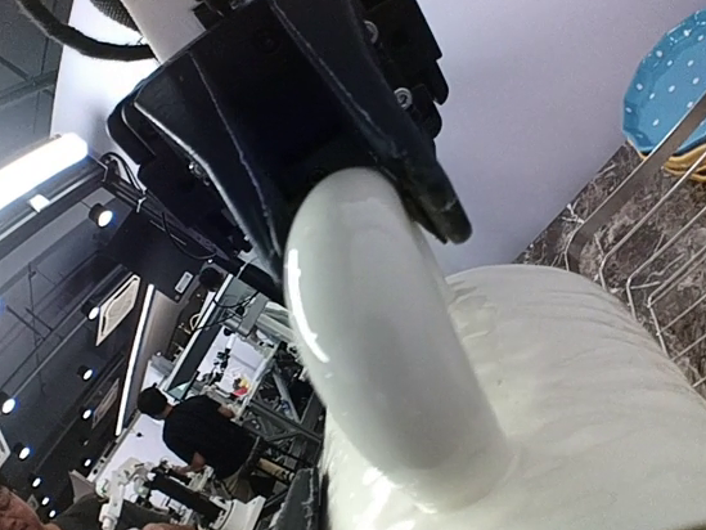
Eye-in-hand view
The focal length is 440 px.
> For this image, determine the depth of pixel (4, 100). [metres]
2.265 m.
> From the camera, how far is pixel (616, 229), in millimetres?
439 mm.
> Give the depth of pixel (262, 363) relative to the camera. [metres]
3.730 m.
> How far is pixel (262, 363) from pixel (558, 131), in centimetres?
349.4 cm.
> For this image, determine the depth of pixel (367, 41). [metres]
0.082 m.
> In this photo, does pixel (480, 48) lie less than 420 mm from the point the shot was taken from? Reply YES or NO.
NO.
